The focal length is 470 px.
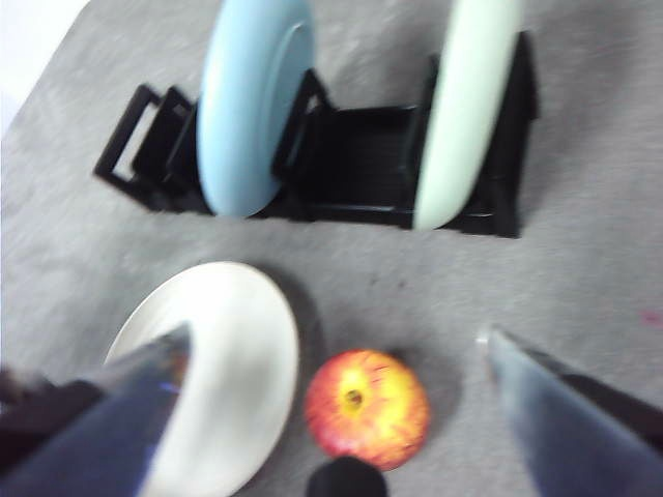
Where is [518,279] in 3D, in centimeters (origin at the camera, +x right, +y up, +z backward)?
(12.4, -2.2, -32.5)

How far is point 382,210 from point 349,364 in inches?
5.42

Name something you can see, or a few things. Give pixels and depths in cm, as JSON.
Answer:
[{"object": "light blue plate", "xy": [255, 99], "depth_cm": 29.8}, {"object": "sage green plate", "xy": [466, 104], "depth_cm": 21.0}, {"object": "rack", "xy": [353, 167], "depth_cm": 42.9}]

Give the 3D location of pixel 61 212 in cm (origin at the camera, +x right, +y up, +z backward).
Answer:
(-36.4, 4.5, -61.5)

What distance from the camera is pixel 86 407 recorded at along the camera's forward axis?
0.084 metres

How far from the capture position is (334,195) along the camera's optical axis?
1.385 feet

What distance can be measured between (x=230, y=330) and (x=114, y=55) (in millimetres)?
577

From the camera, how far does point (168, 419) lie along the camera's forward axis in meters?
0.107

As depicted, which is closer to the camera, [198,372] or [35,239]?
[198,372]

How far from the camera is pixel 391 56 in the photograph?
0.478 metres

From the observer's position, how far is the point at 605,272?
30.2 cm

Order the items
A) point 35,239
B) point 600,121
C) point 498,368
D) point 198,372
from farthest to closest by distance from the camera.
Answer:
point 35,239
point 198,372
point 600,121
point 498,368

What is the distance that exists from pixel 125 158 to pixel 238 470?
43.5cm

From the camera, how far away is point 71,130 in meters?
0.701

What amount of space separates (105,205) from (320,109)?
318 mm

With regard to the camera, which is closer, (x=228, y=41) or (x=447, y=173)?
(x=447, y=173)

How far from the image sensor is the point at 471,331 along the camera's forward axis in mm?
323

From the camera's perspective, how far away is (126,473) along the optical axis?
0.311 feet
